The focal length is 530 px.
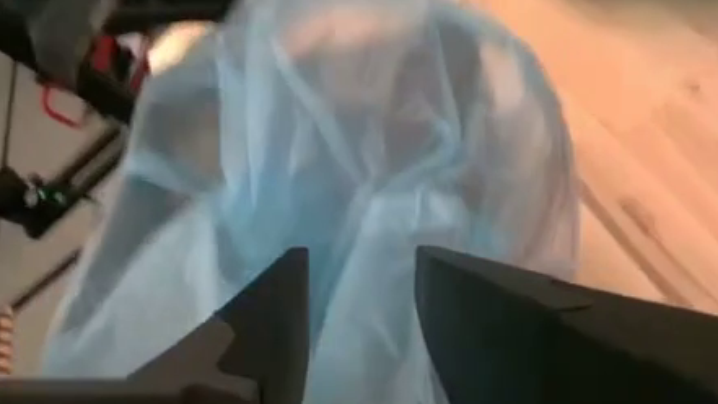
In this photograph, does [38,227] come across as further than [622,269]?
Yes

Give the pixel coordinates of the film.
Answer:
(357, 124)

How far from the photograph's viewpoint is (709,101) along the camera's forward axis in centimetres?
36.7

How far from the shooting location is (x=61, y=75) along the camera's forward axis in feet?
0.755

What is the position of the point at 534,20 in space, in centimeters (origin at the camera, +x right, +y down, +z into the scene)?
(15.1, -15.7, 46.2)

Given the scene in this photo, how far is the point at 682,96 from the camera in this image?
37.8 cm

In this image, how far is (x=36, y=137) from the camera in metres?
2.764

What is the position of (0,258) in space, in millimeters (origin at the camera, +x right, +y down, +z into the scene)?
(-1796, 285, 2490)

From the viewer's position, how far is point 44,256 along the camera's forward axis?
7.424 feet

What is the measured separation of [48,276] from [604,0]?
7.789 ft

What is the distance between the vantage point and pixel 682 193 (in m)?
0.356

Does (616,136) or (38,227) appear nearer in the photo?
(616,136)

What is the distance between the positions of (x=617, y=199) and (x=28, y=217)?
0.761m

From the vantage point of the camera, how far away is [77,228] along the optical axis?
219.8 cm

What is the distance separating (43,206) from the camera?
0.749m

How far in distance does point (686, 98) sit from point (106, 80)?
587 mm

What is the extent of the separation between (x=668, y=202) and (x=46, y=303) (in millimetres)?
2354
